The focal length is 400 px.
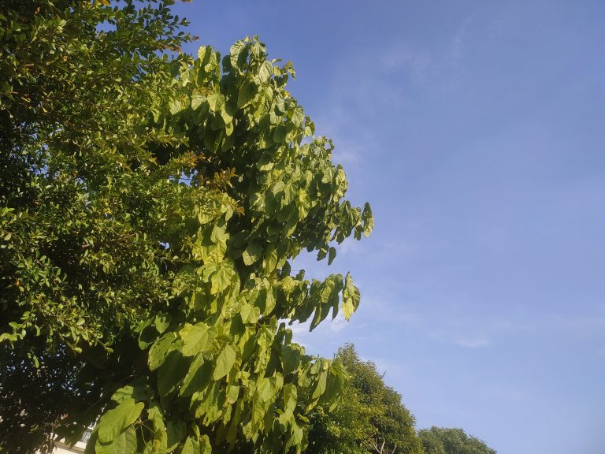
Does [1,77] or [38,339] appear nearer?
[1,77]

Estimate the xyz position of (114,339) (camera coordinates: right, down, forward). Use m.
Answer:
(-1.95, 1.17, 4.12)

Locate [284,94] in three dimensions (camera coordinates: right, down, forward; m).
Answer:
(-0.29, -2.17, 6.54)

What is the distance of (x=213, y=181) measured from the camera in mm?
4395

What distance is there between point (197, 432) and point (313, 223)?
3690mm

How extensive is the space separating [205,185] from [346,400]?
28.6ft

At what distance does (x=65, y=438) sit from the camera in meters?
4.80

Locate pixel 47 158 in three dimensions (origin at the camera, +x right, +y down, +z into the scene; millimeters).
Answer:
(-1963, -531, 3055)

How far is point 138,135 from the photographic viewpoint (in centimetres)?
367

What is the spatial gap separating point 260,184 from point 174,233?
5.68 feet

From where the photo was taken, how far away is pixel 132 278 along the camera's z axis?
351cm

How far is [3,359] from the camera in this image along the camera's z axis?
4.67 m

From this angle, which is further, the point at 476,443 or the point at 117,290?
the point at 476,443

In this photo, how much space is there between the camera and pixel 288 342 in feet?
16.4

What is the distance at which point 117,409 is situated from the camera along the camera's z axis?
3367 mm

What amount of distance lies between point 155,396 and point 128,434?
83 centimetres

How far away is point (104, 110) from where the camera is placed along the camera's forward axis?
3.15 meters

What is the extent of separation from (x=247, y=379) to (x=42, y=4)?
3.76m

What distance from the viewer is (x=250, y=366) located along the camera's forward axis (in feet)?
14.6

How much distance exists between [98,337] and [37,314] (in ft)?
1.62

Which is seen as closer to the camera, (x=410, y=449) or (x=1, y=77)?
(x=1, y=77)

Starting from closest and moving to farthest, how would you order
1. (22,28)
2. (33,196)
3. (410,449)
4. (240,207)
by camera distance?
1. (22,28)
2. (33,196)
3. (240,207)
4. (410,449)

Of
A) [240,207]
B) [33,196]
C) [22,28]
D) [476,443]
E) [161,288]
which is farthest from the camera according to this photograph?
[476,443]
